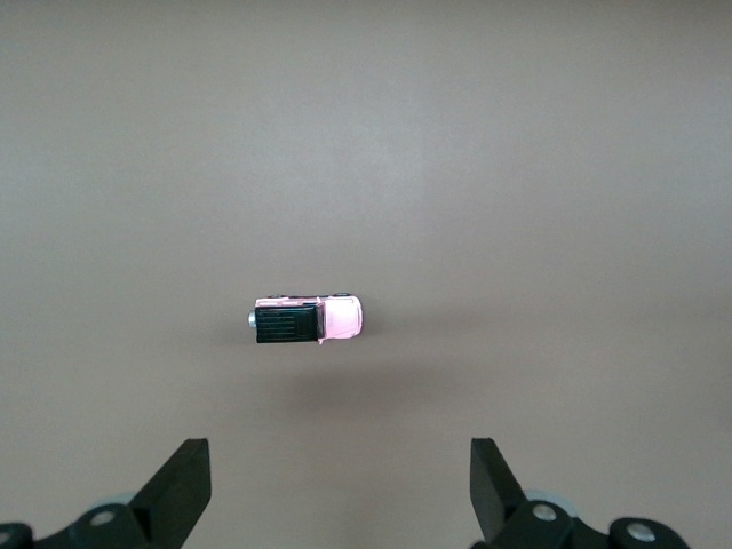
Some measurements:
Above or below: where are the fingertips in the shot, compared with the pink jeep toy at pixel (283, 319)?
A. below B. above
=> A. below
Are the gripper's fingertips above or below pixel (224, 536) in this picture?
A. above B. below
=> A. above
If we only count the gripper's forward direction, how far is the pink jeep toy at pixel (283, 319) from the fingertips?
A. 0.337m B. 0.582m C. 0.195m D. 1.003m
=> A. 0.337m
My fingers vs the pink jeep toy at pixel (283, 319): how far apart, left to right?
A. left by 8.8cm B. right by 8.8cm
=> A. left by 8.8cm
